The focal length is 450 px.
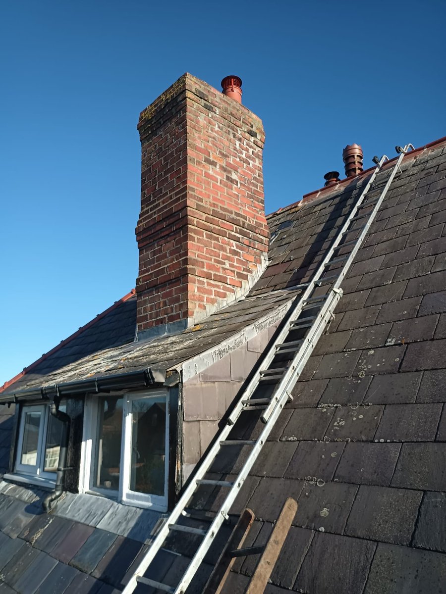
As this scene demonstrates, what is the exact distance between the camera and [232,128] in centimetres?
705

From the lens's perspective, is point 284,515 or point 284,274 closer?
point 284,515

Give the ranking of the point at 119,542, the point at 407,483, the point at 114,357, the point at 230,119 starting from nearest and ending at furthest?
the point at 407,483
the point at 119,542
the point at 114,357
the point at 230,119

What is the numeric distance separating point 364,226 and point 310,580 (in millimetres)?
4103

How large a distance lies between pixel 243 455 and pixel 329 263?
8.52 ft

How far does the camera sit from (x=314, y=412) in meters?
3.23

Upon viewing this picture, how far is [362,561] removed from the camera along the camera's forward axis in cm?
212

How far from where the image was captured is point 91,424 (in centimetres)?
485

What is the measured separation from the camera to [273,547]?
2.25m

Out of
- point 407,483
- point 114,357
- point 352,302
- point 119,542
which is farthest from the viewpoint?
point 114,357

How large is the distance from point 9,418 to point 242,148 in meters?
6.29

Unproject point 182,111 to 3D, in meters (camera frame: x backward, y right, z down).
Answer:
(-6.55, -0.60, -2.73)

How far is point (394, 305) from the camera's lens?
12.5 ft

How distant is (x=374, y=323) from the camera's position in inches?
148

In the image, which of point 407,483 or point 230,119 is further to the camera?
point 230,119

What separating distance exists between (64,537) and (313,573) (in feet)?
9.33

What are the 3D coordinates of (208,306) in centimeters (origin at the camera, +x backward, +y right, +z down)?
(-580, -19, 13)

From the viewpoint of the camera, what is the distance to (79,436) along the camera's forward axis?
4.80 m

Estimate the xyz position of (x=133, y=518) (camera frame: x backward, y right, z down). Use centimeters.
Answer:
(-367, -74, 182)

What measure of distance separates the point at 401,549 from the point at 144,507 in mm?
2317

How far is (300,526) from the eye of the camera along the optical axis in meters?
2.46

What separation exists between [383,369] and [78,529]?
10.1 feet
